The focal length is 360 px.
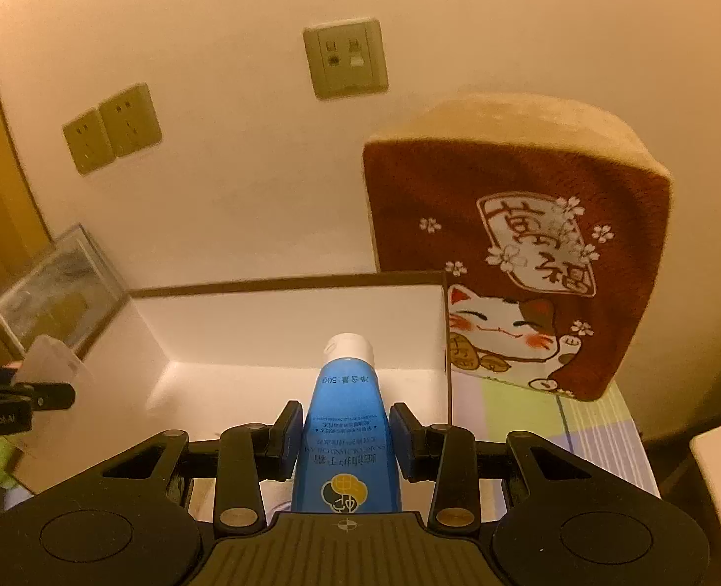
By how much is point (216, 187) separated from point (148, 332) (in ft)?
0.68

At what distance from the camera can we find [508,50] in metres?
0.34

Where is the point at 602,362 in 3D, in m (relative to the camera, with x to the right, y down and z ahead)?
(0.204, 0.054, 0.259)

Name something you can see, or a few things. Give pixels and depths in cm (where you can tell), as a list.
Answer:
- green striped cloth (521, 410): 30.3 cm
- clear case (51, 363)
- brown lucky-cat cushion (516, 247): 25.3 cm
- blue hand-cream tube (346, 425): 12.3 cm

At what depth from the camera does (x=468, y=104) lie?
0.30m

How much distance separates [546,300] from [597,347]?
0.06m

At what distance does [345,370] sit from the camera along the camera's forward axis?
0.15 m

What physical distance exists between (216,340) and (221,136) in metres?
0.25

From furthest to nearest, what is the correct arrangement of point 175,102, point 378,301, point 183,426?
point 175,102, point 183,426, point 378,301

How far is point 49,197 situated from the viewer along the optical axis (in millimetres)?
444

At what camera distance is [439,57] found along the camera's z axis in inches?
13.86

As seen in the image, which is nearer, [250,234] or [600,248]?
[600,248]

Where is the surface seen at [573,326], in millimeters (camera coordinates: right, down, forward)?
(170, 24, 260)

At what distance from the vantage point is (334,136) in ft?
1.36

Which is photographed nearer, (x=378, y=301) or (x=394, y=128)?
(x=394, y=128)

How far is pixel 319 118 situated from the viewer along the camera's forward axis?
0.40m

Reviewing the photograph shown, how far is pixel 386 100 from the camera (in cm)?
38.7

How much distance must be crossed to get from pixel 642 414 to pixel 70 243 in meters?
1.27
